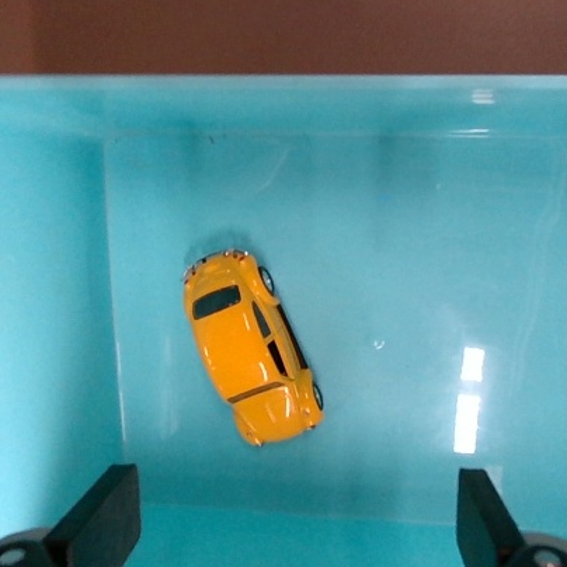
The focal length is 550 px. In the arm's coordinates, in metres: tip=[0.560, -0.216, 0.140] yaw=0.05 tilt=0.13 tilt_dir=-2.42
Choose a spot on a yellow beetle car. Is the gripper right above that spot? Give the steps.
Yellow beetle car: pixel (256, 352)
Going straight down, the gripper lands at: (341, 342)
Gap right in the picture ≈ -0.039 m
Gap up in the picture ≈ 0.006 m
Picture right, in the arm's axes = (cos(yaw), sin(yaw)) = (cos(0.05), sin(0.05)) = (0.999, 0.050)
Picture up, in the arm's axes = (-sin(yaw), cos(yaw)) = (-0.050, 0.999)
Move = gap right · picture right + gap up · picture up = -0.039 · (0.999, 0.050) + 0.006 · (-0.050, 0.999) = (-0.039, 0.004) m
Target = tip + move = (0.560, -0.216) + (-0.039, 0.004) = (0.521, -0.212) m
Length of the move = √((-0.039)² + 0.004²) = 0.039 m
Lined up (within 0.02 m)? 0.039 ≥ 0.02, so no
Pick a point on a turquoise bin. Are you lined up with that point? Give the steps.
Turquoise bin: pixel (18, 97)
Going straight down, the gripper lands at: (341, 342)
Gap right in the picture ≈ -0.112 m
Gap up in the picture ≈ 0.122 m
Picture right, in the arm's axes = (cos(yaw), sin(yaw)) = (cos(0.05), sin(0.05)) = (0.999, 0.050)
Picture up, in the arm's axes = (-sin(yaw), cos(yaw)) = (-0.050, 0.999)
Move = gap right · picture right + gap up · picture up = -0.112 · (0.999, 0.050) + 0.122 · (-0.050, 0.999) = (-0.118, 0.116) m
Target = tip + move = (0.560, -0.216) + (-0.118, 0.116) = (0.442, -0.100) m
Length of the move = √((-0.118)² + 0.116²) = 0.165 m
Lined up (within 0.02 m)? 0.165 ≥ 0.02, so no
